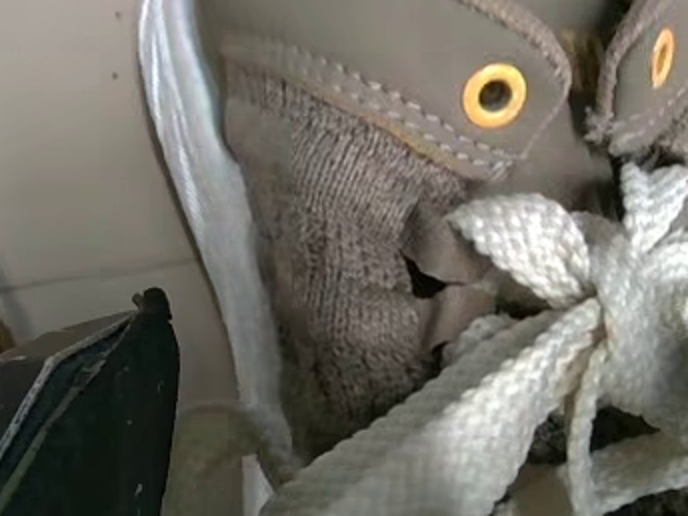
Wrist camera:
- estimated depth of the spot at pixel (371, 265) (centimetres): 10.8
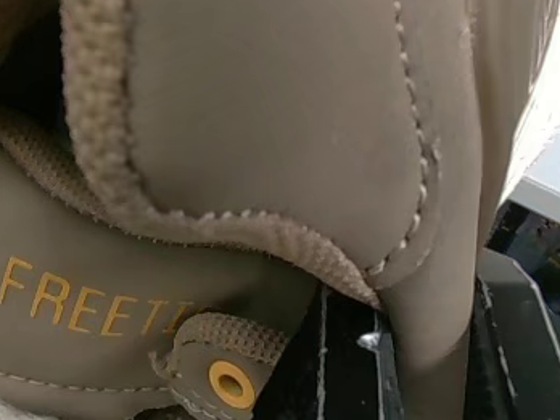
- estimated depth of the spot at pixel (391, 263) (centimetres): 6.5
